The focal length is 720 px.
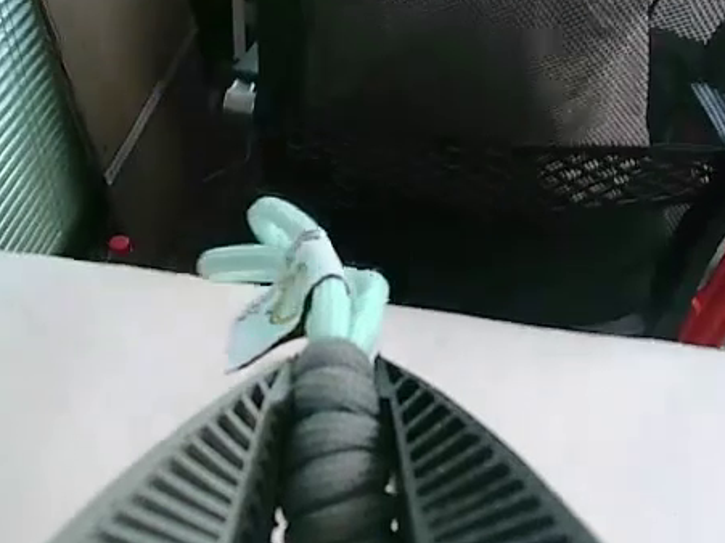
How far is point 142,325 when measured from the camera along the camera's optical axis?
39.5cm

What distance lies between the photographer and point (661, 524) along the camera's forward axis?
1.140 feet

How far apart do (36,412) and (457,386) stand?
0.690 feet

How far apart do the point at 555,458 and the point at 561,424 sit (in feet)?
0.067

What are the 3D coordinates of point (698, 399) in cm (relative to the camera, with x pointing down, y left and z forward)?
(6.9, -18.1, 39.8)

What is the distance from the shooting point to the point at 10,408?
35.4 centimetres

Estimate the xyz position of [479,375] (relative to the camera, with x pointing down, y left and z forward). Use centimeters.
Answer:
(5.6, -6.3, 39.4)

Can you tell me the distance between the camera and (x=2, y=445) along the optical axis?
341 mm

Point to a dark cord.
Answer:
[333,445]

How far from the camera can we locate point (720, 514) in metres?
0.354

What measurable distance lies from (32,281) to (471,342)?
0.248 meters

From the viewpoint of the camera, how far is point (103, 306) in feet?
1.315

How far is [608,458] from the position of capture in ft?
1.208

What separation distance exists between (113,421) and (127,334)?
5.2 cm

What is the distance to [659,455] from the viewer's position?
37.2 cm
